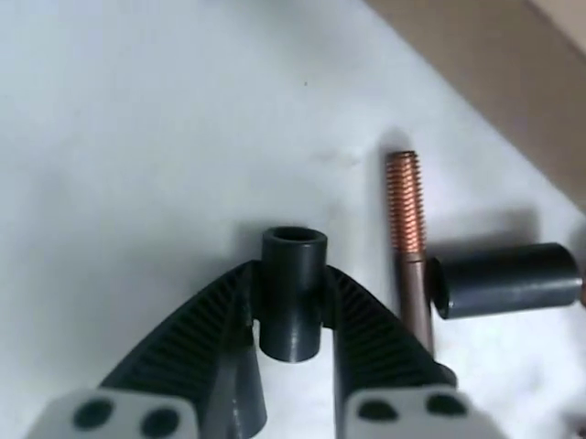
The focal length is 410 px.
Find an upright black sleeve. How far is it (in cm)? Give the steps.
Pixel: (293, 306)
Edge pixels: (292, 227), (292, 362)
Apparent size = 362 − 227 = 135 px
Actual size ≈ 3.9 cm
Distance from the camera = focal length × actual size ÷ apparent size = 410 × 3.9 ÷ 135 = 11.8 cm
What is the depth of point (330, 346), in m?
0.132
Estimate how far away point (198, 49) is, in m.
0.106
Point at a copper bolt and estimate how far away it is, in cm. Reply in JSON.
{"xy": [407, 233], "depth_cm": 11.1}
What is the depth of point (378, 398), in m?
0.078
